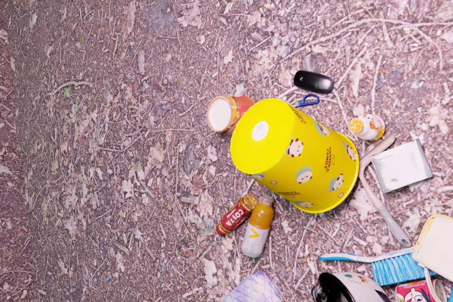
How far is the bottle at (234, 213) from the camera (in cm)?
128.9
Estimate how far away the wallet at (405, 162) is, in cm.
96.3
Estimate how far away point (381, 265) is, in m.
0.977
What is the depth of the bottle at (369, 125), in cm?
98.5
